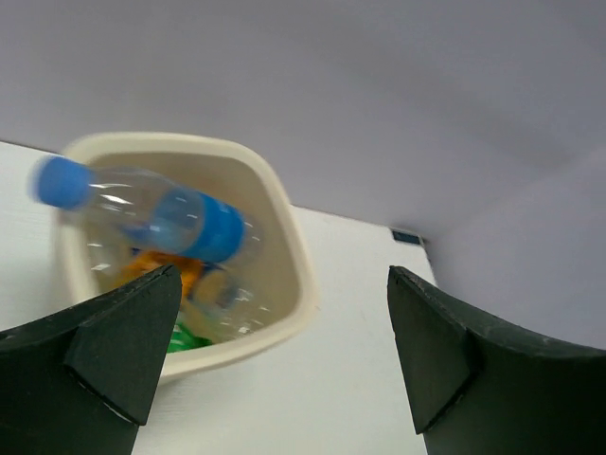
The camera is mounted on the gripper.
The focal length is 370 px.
(1) Comparing the bottle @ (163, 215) with the blue cap @ (63, 179), which is smaller in real life?
(A) the blue cap
(B) the bottle
Solution: A
(2) Quick one: in the image, is the bin @ (220, 168) right of the blue cap @ (63, 179) or left of it?
(A) right
(B) left
Solution: A
(3) The blue cap @ (63, 179) is where the bottle has to end up. Which way does it move, left or right?
(A) right
(B) left
Solution: B
(4) The bin @ (220, 168) is fixed. To meet it, should the blue cap @ (63, 179) go farther from the camera or closer to the camera? Select one of those two.
(A) farther
(B) closer
Solution: A
